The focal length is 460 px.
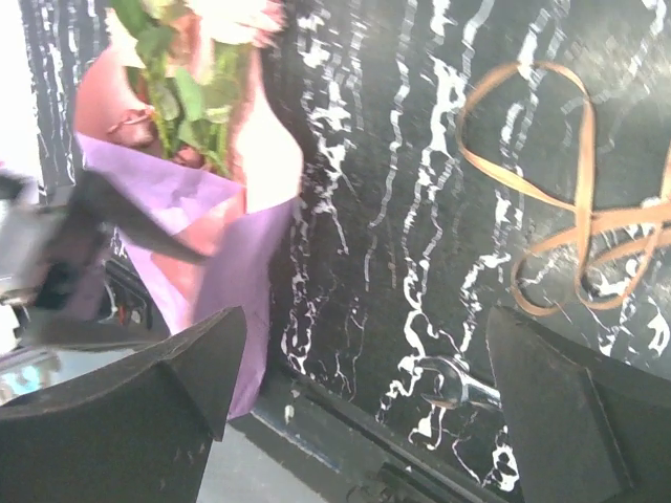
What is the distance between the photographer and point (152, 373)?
0.302 feet

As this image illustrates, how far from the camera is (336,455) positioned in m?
0.497

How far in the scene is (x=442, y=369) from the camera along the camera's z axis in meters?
0.381

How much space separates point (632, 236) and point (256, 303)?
0.351 m

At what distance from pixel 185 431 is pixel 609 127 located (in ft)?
0.925

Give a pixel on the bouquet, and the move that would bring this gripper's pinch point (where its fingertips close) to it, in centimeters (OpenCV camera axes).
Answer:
(254, 157), offset (-9.1, -11.5, 31.7)

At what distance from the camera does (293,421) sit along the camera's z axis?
532mm

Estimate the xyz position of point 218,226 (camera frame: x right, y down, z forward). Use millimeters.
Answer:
(-113, -24, 453)

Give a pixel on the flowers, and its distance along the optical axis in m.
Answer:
[188, 73], 0.439 m

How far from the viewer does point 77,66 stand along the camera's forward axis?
2.102 ft

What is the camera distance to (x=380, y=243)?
39.4 cm

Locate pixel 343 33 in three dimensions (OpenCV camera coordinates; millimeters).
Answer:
(7, -176, 367)

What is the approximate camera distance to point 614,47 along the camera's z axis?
25.3cm

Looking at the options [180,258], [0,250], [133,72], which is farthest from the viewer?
[133,72]

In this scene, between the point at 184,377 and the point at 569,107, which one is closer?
the point at 184,377

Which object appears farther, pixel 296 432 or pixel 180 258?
pixel 296 432

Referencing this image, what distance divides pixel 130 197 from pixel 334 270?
18.6cm

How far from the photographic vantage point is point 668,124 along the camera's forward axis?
24.5cm

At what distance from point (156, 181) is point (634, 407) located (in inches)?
18.81
